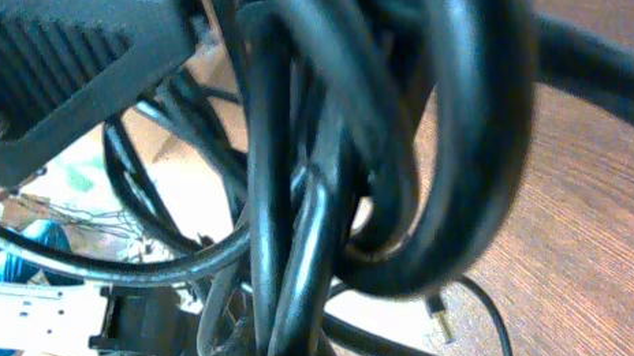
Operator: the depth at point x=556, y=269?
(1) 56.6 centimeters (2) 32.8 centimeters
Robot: 2
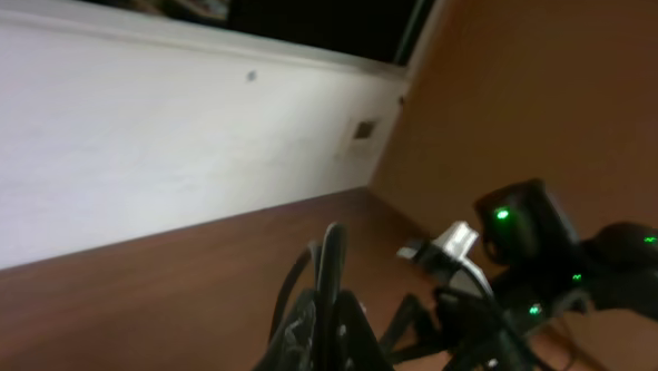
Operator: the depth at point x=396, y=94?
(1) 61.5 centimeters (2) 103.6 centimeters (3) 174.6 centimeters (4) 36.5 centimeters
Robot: 2
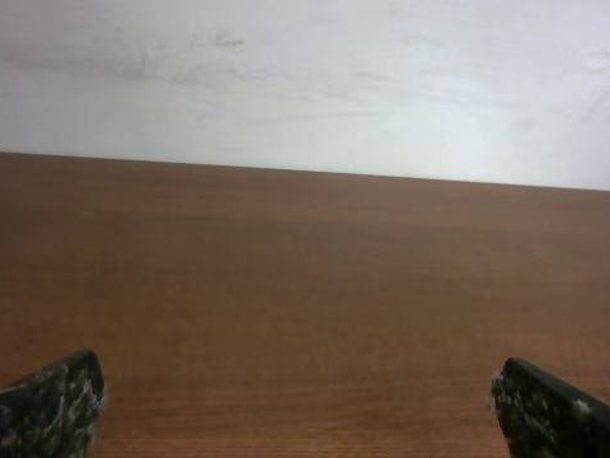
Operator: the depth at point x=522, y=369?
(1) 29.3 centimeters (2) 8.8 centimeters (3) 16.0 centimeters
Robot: 2
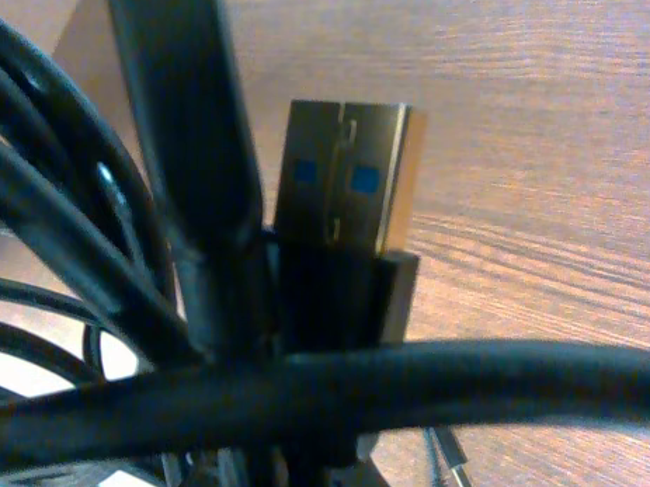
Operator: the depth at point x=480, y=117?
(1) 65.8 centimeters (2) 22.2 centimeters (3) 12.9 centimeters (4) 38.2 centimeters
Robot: 4
